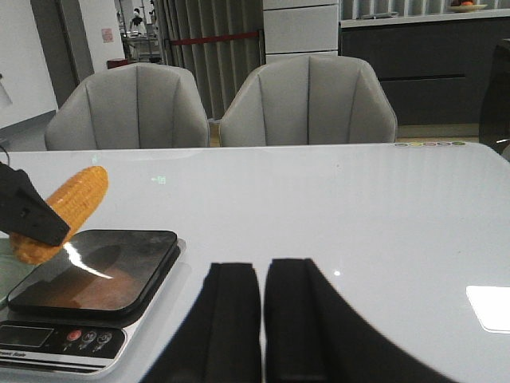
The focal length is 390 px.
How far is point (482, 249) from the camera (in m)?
0.468
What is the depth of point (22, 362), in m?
0.325
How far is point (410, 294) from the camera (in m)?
0.403
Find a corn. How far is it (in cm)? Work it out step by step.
Location: (76, 199)
Opposite edges: (47, 199), (77, 230)
Apparent size = sqrt((77 - 47)^2 + (230 - 199)^2) = 43 px
Physical size: about 4.2 cm
Depth = focal length * physical size / apparent size = 390 * 4.2 / 43 = 38.1 cm
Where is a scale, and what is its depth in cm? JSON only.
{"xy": [72, 317], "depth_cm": 36.4}
